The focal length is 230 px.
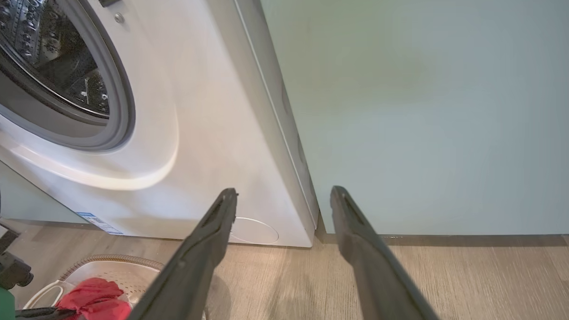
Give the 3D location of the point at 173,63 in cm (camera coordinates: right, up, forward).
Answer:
(-10.3, 8.9, 20.9)

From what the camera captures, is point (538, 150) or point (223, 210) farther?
point (538, 150)

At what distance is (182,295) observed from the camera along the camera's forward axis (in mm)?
59

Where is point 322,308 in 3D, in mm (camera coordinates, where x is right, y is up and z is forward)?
(65, -257, 402)

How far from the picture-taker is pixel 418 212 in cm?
32.3

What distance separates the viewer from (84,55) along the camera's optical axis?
0.471 m

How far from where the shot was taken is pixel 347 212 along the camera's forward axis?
0.085m

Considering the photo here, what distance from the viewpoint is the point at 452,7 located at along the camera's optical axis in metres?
0.151

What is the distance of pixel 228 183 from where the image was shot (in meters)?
0.337

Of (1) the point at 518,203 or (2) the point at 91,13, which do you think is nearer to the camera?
(2) the point at 91,13

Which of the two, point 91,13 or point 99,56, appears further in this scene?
point 99,56

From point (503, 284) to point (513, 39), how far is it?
0.398 meters

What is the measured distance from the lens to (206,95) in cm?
22.8

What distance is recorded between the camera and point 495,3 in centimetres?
14.5

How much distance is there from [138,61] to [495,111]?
0.343 m

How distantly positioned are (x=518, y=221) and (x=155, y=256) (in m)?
0.706

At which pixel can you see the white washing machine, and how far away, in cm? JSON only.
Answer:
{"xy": [206, 142], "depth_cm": 27.9}

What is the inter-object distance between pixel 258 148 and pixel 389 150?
14.4 centimetres
